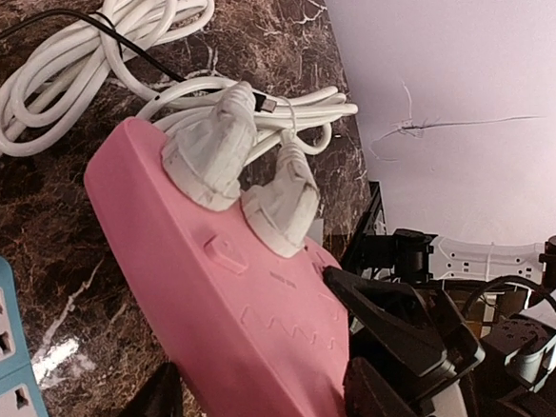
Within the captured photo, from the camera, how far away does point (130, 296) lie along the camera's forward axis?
0.202m

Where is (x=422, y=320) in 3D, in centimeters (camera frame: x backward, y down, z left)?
(-16.9, 6.4, -8.4)

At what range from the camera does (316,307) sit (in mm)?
130

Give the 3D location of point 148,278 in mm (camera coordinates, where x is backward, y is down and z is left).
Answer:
(-86, 20, 36)

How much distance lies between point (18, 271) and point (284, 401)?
157 mm

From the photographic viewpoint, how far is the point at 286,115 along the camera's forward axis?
7.56 inches

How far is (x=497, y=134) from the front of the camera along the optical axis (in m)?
0.584

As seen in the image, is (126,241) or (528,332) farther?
(528,332)

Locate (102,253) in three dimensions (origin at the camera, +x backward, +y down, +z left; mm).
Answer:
(-185, 29, 111)

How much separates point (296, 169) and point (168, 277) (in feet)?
0.275

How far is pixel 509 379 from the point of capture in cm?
17.2

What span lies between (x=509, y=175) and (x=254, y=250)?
734 mm

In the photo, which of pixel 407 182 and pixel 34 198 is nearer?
pixel 34 198

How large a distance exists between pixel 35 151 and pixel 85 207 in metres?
0.052

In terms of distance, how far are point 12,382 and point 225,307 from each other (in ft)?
0.405

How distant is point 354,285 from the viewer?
0.169 m

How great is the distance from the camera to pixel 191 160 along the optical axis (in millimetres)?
102

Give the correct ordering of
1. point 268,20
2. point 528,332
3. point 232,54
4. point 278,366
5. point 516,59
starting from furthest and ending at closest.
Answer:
point 516,59, point 268,20, point 232,54, point 528,332, point 278,366

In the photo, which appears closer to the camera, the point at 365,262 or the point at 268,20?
the point at 268,20

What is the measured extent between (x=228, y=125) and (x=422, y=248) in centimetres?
48.5

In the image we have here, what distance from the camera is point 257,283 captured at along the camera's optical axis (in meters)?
0.103

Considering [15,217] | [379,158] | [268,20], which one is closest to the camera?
[15,217]

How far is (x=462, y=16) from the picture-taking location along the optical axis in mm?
494
